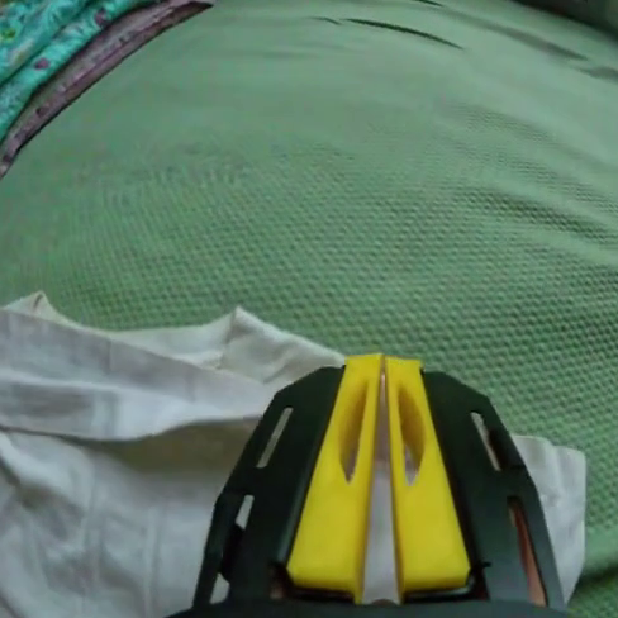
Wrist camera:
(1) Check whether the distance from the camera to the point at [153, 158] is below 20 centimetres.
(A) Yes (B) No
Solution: B
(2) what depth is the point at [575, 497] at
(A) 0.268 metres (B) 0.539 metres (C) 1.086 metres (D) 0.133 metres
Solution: D
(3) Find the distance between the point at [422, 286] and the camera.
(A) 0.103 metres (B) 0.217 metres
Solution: B
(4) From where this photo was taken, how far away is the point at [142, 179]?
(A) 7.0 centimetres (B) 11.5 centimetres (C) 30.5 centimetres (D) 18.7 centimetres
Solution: C
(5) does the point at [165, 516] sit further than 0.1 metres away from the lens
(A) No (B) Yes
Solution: B
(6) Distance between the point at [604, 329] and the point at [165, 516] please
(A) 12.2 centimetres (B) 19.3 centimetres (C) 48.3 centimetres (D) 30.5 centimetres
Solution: D
